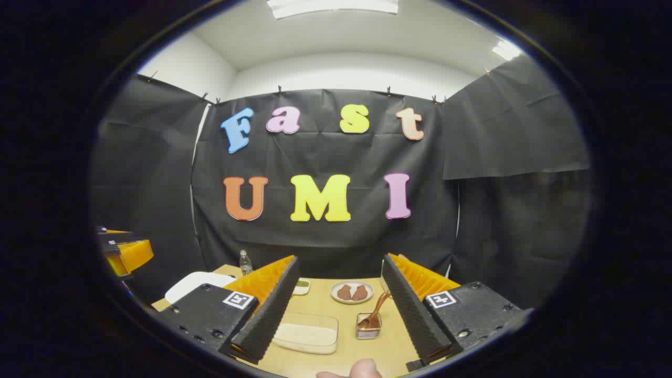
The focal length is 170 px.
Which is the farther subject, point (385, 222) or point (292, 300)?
point (385, 222)

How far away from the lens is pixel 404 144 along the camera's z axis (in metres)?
1.045

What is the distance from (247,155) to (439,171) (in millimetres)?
1289

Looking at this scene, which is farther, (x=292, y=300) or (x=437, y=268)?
(x=437, y=268)

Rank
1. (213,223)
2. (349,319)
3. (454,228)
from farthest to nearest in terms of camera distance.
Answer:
(454,228), (213,223), (349,319)

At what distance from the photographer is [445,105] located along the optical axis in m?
0.992

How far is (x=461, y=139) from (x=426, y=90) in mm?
719

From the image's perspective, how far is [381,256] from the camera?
960 millimetres

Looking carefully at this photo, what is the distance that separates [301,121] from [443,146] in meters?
1.051

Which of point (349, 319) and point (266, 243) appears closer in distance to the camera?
point (349, 319)

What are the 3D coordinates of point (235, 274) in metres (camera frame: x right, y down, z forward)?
(-0.609, 0.548, 0.744)

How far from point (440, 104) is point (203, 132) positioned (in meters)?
1.889

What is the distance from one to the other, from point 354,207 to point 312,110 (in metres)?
0.782

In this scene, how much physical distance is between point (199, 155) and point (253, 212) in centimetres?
57.4

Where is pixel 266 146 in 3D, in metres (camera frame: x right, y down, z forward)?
(-0.459, -0.333, 0.968)

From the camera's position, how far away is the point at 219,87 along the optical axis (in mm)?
994

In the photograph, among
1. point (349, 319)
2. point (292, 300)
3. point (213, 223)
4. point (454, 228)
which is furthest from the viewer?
point (454, 228)

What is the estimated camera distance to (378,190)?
39.59 inches

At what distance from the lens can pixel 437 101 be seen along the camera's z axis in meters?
1.121

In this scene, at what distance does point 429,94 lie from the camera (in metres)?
1.125

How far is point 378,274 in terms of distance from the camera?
0.949 meters

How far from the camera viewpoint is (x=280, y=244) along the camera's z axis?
0.944 metres

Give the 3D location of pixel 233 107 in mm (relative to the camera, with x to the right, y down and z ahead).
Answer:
(-755, -696, 881)
